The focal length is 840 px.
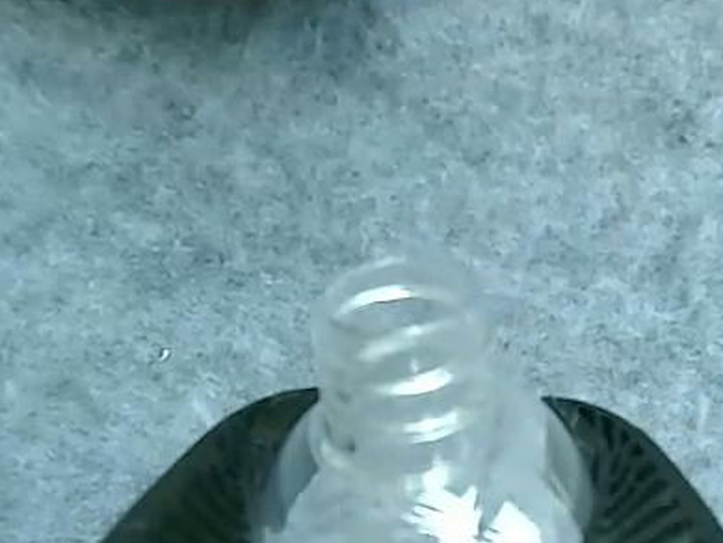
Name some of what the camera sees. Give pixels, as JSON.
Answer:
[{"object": "clear bottle", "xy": [409, 517]}]

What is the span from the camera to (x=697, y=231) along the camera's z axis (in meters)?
0.167

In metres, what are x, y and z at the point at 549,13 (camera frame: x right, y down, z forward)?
(0.036, -0.049, 0.157)

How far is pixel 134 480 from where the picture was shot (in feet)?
0.622

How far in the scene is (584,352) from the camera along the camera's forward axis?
0.579ft

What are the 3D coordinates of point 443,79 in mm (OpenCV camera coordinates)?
(16, -37, 161)

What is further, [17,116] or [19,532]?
[19,532]

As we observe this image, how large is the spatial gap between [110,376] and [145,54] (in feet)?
0.218

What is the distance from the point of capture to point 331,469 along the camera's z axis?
0.110 meters

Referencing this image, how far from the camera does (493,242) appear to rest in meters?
0.170

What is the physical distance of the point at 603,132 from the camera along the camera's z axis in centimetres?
16.3

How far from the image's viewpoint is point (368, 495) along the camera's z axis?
0.108 m

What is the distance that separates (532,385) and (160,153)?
0.090 metres

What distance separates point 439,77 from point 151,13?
0.055m

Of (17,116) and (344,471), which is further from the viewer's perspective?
(17,116)

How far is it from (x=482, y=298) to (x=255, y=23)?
0.230 feet

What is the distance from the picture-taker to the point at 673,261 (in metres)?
0.169

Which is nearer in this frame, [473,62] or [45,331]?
[473,62]
